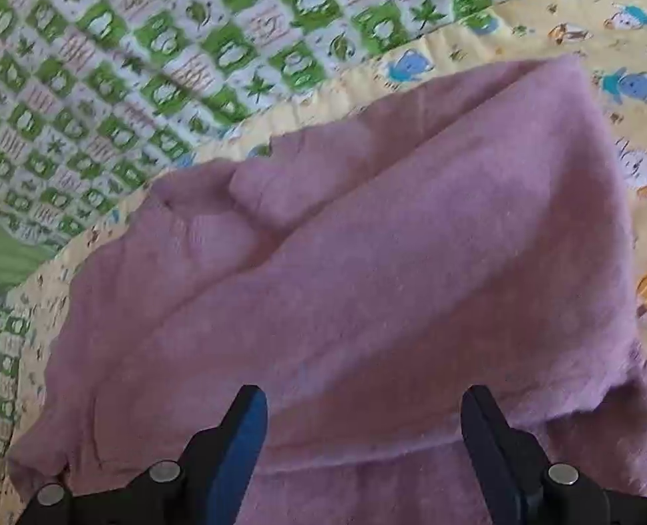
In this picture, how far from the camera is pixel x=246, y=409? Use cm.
Depth: 9.9 cm.
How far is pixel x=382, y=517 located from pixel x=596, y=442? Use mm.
101 mm
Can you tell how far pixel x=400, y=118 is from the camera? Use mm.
Looks like 238 mm.
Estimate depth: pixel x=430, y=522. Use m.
About 0.144 m.
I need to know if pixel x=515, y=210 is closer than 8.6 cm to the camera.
no
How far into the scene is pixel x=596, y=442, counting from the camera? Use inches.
Estimated at 4.6 in.
